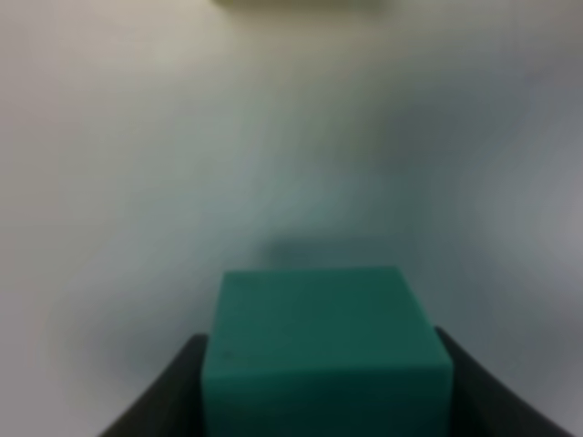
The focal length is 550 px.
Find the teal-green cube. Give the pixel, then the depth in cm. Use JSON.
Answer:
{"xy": [322, 346], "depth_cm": 10.5}

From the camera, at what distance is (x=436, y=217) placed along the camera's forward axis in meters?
0.15

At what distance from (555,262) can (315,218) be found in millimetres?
67

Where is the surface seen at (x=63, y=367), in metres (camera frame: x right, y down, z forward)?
(-0.064, 0.041, 0.156)

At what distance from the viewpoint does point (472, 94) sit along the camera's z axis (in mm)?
139

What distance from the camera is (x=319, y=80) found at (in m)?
0.14

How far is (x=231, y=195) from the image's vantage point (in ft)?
0.48

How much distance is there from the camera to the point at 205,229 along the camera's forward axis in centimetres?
14.7

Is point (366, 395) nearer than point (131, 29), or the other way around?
point (366, 395)

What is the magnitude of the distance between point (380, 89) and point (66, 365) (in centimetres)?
11.3

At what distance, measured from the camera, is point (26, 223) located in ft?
0.48

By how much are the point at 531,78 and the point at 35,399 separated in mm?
158

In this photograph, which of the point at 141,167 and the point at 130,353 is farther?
the point at 141,167

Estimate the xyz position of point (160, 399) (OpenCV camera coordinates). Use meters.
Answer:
(-0.024, 0.032, 0.101)

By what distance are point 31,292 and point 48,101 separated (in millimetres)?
52

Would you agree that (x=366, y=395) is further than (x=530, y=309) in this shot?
No

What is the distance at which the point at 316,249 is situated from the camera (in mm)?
150

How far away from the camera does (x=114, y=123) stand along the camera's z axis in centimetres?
13.9
